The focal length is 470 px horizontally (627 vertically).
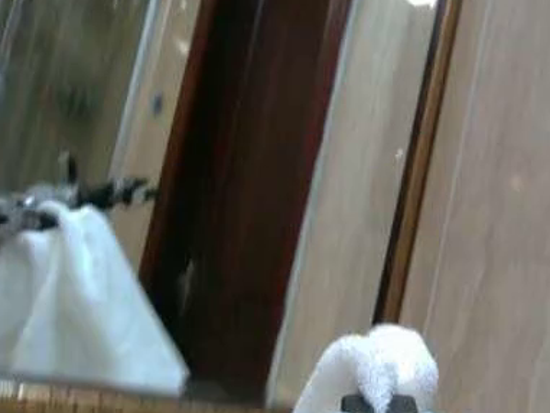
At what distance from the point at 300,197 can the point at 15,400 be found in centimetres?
61.0

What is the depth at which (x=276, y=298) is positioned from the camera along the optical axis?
0.89 m

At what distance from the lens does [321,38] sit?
97.4 centimetres

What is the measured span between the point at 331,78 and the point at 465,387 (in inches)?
20.95

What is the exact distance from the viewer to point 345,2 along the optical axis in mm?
986

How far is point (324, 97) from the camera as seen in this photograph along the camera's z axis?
0.95 metres

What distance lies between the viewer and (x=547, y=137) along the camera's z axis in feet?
2.00

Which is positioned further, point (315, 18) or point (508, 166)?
point (315, 18)

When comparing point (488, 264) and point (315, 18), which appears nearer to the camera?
point (488, 264)

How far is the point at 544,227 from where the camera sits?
0.58 meters

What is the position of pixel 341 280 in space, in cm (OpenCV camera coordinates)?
(11.7, 9.7, 81.6)

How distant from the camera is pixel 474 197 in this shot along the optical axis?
0.68 meters

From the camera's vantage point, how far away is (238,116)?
931mm

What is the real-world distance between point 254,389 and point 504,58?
1.970 ft

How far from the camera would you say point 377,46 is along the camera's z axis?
0.89 m

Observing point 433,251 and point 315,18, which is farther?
point 315,18

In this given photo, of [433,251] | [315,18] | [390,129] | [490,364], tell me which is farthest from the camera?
[315,18]

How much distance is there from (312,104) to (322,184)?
0.431 feet

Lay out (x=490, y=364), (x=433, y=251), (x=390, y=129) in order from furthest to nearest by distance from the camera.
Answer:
1. (x=390, y=129)
2. (x=433, y=251)
3. (x=490, y=364)

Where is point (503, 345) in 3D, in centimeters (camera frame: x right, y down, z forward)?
(30.5, 13.9, 58.5)

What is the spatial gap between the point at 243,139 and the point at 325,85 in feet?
0.61

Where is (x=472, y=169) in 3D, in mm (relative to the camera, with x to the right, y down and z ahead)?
(305, -44, 694)

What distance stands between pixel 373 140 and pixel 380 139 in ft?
0.05
